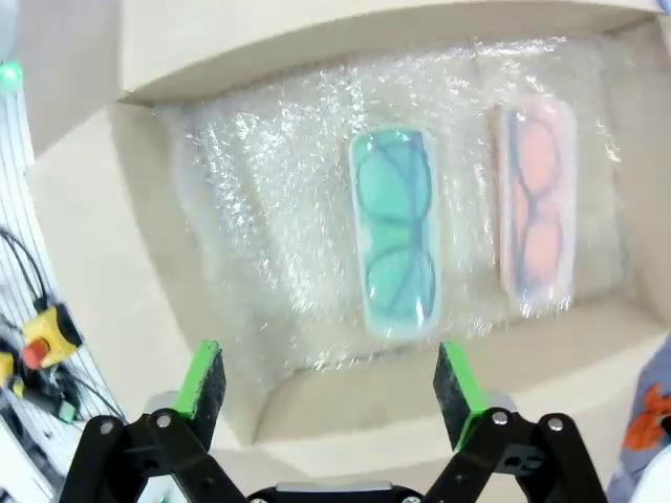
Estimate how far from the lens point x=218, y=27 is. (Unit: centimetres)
Approximately 16.5 centimeters.

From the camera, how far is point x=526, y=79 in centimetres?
Approximately 24.3 centimeters.

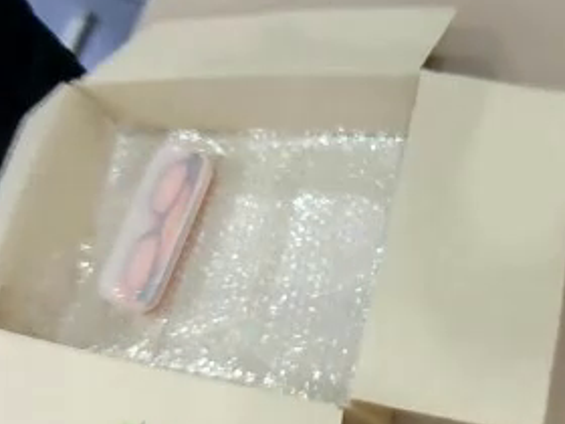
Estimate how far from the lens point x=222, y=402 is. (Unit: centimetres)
Approximately 48.6 centimeters.

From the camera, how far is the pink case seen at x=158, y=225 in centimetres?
Approximately 66.3 centimeters.

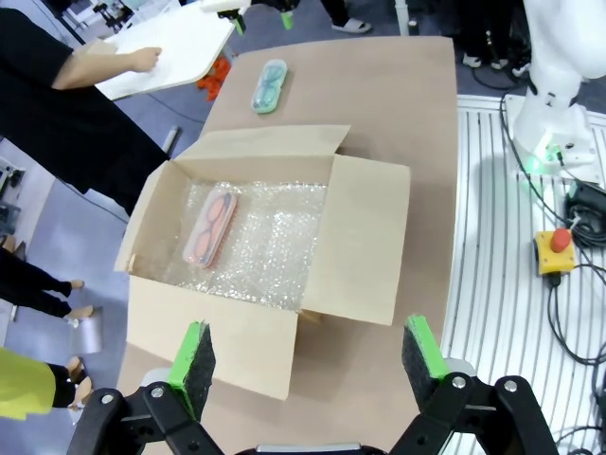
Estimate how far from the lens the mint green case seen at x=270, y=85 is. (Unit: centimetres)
Approximately 76.6 centimeters.

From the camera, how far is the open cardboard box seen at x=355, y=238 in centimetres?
Approximately 47.1 centimeters.

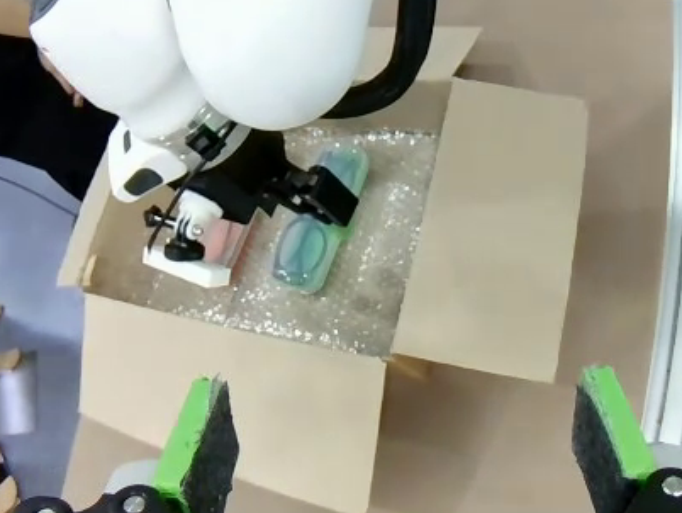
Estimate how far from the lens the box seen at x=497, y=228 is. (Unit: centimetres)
Approximately 46.2 centimeters.

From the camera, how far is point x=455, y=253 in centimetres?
Approximately 46.2 centimeters.

